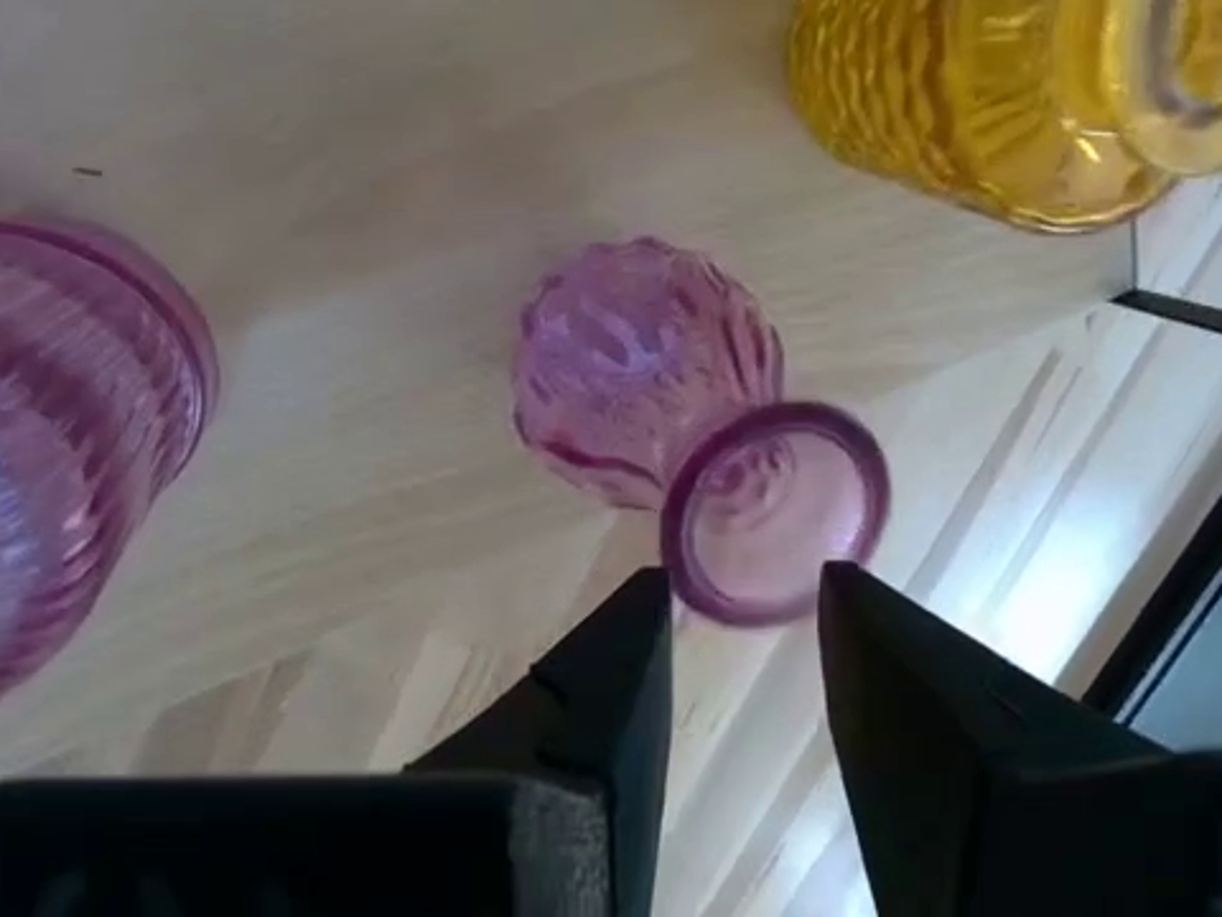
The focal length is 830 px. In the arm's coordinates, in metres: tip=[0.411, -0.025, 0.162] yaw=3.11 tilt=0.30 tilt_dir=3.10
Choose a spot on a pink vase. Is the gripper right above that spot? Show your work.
Pink vase: pixel (29, 368)
Spot straight below the gripper: (571, 367)
Offset right in the image ≈ -0.095 m
Offset up in the image ≈ 0.024 m
Image right, in the arm's axes = (cos(yaw), sin(yaw)) = (cos(3.11), sin(3.11)) = (-1.000, 0.032)
Image up, in the arm's axes = (-sin(yaw), cos(yaw)) = (-0.032, -1.000)
Move = offset right × image right + offset up × image up = -0.095 × (-1.000, 0.032) + 0.024 × (-0.032, -1.000) = (0.094, -0.027) m
Goal = tip + move = (0.411, -0.025) + (0.094, -0.027) = (0.505, -0.052) m
Distance to move = √(0.094² + (-0.027)²) = 0.098 m
Lined up (within 0.02 m)? 0.098 ≥ 0.02, so no
